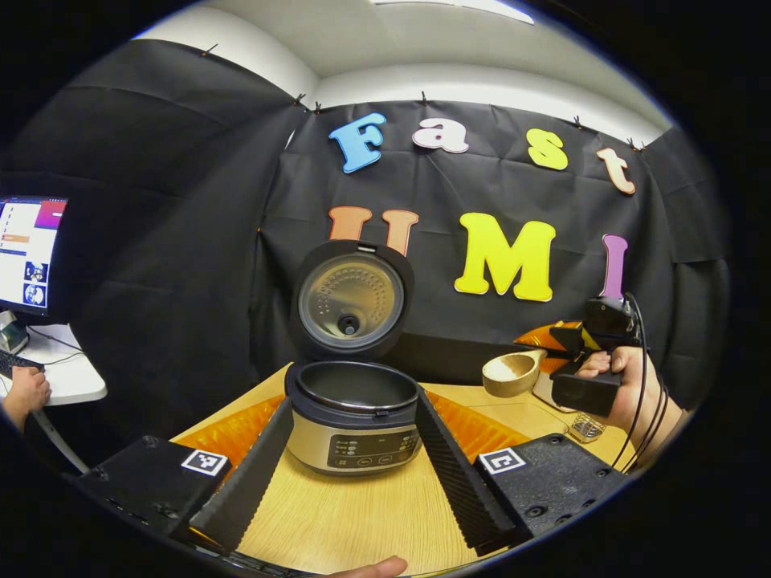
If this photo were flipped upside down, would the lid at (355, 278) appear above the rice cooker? no
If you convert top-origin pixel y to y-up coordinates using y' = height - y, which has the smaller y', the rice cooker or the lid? the rice cooker
